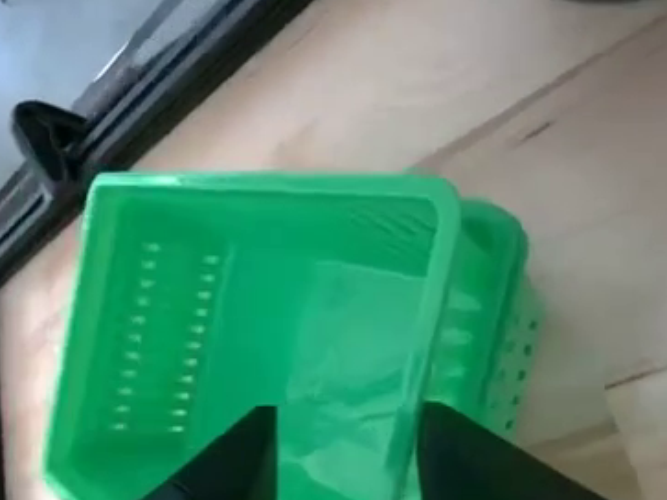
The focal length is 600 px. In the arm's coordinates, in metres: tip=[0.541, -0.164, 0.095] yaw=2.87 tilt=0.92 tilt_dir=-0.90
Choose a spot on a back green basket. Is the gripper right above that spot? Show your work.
Back green basket: pixel (318, 296)
Going straight down, the gripper lands at: (564, 419)
Offset right in the image ≈ -0.084 m
Offset up in the image ≈ 0.045 m
Image right, in the arm's axes = (cos(yaw), sin(yaw)) = (cos(2.87), sin(2.87)) = (-0.963, 0.268)
Image up, in the arm's axes = (-sin(yaw), cos(yaw)) = (-0.268, -0.963)
Move = offset right * image right + offset up * image up = -0.084 * (-0.963, 0.268) + 0.045 * (-0.268, -0.963) = (0.069, -0.066) m
Goal = tip + move = (0.541, -0.164) + (0.069, -0.066) = (0.610, -0.230) m
Distance to move = sqrt(0.069^2 + (-0.066)^2) = 0.095 m
Lined up (within 0.02 m)? 0.095 >= 0.02, so no
